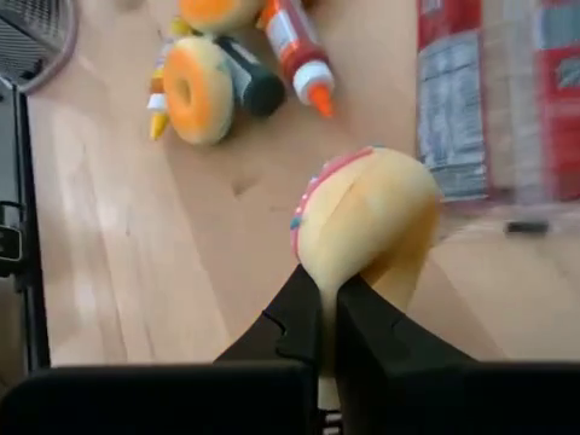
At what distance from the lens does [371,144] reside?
26.3cm

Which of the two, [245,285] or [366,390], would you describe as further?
[245,285]

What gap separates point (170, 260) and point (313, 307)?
0.261 metres

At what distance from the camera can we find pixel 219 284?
0.288m

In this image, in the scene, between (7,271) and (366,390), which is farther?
(7,271)

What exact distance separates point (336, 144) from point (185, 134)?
4.92 inches

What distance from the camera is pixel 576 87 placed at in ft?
0.660

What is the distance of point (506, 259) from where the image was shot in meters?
0.204

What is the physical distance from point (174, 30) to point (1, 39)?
290 mm

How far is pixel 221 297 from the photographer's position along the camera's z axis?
0.283m

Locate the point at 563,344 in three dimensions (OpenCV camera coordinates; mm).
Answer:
(127, 59, 182)

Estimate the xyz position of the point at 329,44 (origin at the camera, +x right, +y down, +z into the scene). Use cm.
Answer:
(3.1, -13.7, 30.8)

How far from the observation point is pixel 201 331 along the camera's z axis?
0.282 metres

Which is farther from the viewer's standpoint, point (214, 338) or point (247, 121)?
point (247, 121)

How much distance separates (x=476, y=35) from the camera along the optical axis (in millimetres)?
236

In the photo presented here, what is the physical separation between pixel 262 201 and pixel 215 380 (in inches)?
10.21

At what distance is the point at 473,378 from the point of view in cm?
3.7

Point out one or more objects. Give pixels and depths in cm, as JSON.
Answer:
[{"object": "pink-frosted donut", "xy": [369, 218], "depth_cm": 9.7}, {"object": "orange-capped bottle", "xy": [293, 48], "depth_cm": 27.8}]
